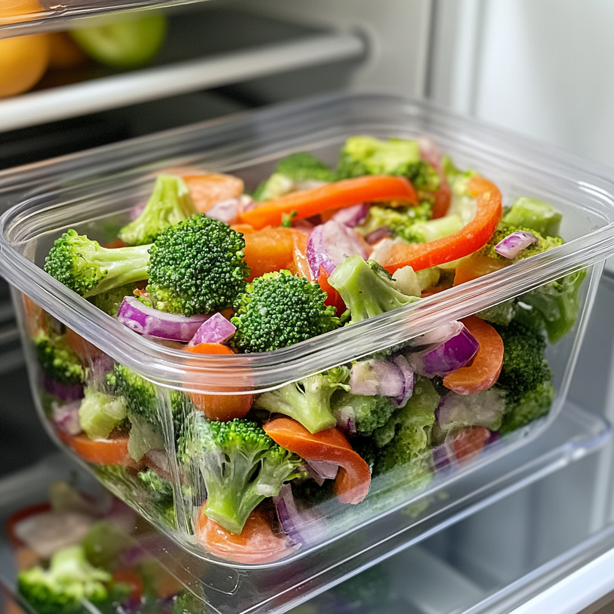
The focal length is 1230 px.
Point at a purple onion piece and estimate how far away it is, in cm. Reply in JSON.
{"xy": [157, 321], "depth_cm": 53.6}
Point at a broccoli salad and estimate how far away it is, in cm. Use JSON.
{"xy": [290, 299], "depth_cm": 53.0}
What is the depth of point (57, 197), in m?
0.64
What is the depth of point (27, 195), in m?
0.63
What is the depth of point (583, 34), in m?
0.65
